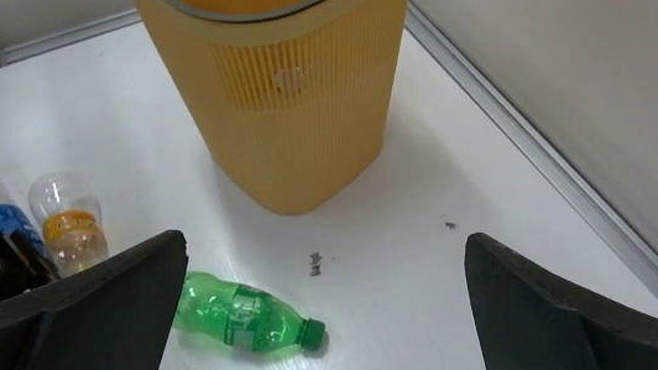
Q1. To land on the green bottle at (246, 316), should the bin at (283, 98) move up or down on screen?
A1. down

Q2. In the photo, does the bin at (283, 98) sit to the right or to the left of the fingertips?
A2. left

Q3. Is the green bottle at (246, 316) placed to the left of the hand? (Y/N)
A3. Y.

